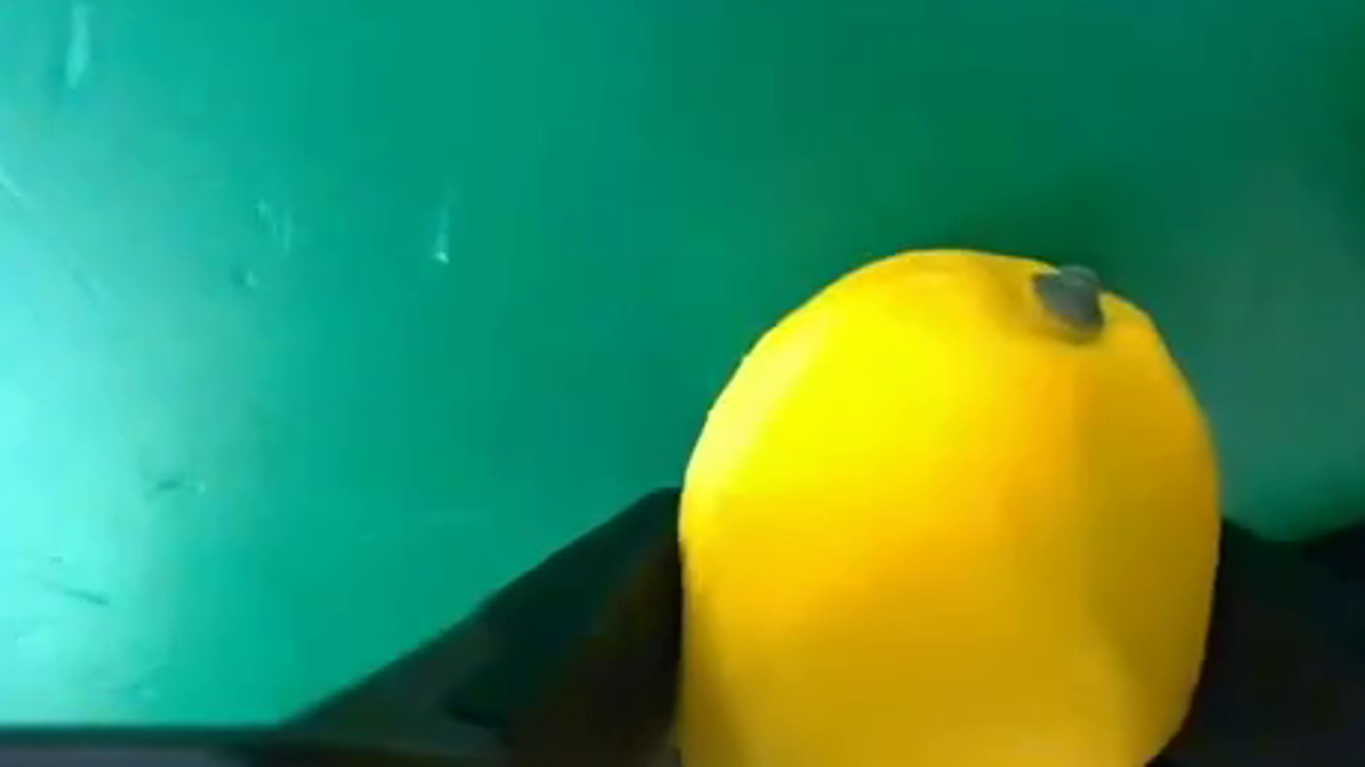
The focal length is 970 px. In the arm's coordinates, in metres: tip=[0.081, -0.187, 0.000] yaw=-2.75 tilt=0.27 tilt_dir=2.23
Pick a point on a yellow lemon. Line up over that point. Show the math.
Yellow lemon: at (950, 569)
Going straight down, the gripper lands at: (919, 539)
Offset right in the image ≈ -0.001 m
Offset up in the image ≈ 0.019 m, ignoring height (the point only appears below the landing spot because of the viewpoint)
Image right, in the arm's axes = (cos(yaw), sin(yaw)) = (cos(-2.75), sin(-2.75)) = (-0.924, -0.382)
Image up, in the arm's axes = (-sin(yaw), cos(yaw)) = (0.382, -0.924)
Move = offset right × image right + offset up × image up = -0.001 × (-0.924, -0.382) + 0.019 × (0.382, -0.924) = (0.008, -0.017) m
New position = tip + move = (0.081, -0.187) + (0.008, -0.017) = (0.089, -0.204) m
Distance to move = √(0.008² + (-0.017)²) = 0.019 m
Lined up to begin with (within 0.02 m)? 0.019 < 0.02, so yes
